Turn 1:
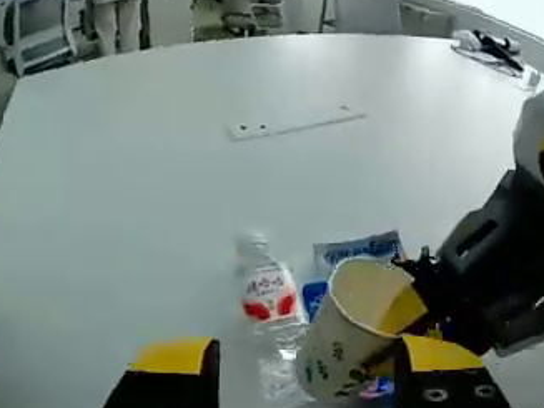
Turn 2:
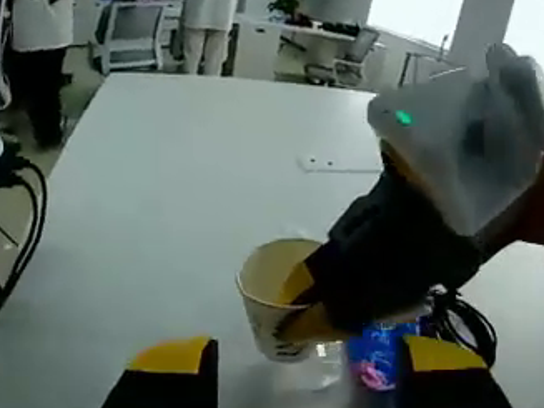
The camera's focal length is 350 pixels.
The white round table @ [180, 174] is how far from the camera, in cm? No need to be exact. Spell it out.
fifty-six centimetres
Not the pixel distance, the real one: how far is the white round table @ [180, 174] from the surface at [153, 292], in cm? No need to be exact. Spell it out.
twenty-five centimetres
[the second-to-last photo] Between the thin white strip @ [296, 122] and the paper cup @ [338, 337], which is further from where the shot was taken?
the thin white strip
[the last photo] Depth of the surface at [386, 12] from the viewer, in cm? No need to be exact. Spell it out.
three hundred eighty-three centimetres
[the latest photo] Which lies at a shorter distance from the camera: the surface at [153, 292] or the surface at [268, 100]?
the surface at [153, 292]
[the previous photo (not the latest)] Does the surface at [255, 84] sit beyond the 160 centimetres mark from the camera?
nope
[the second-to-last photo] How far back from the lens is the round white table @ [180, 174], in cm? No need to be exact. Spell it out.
forty-nine centimetres
